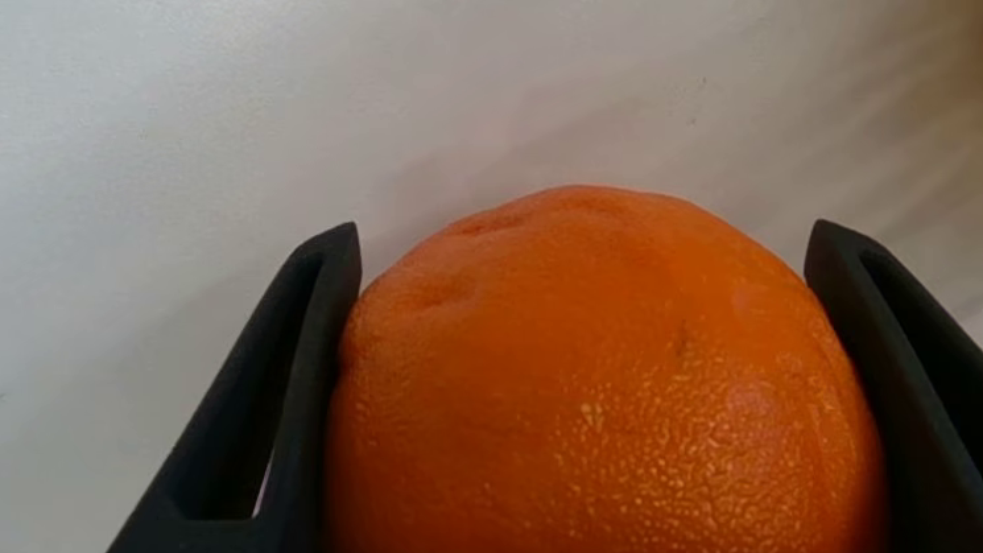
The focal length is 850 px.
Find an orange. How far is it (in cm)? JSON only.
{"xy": [607, 492], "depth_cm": 7.8}
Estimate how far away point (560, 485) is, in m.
0.078
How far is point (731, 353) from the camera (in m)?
0.085
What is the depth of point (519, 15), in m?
0.148
